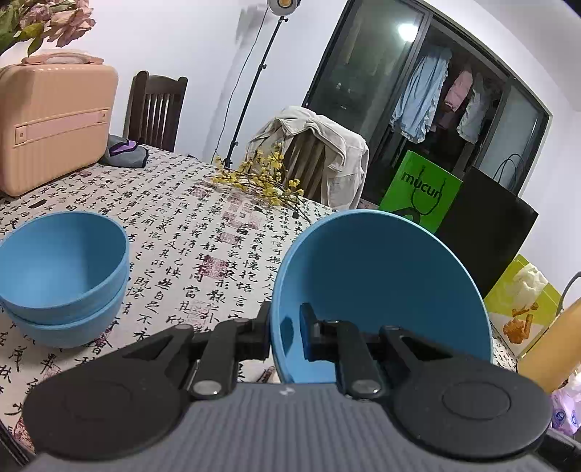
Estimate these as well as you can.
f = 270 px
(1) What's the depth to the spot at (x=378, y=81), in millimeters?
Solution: 1868 mm
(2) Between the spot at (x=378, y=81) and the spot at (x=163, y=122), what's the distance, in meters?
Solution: 1.721 m
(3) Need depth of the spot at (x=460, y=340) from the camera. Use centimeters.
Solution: 15.4 cm
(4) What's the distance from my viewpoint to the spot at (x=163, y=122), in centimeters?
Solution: 107.3 cm
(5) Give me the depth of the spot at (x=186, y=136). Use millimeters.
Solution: 1536 mm
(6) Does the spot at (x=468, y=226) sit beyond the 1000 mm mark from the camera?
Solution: No
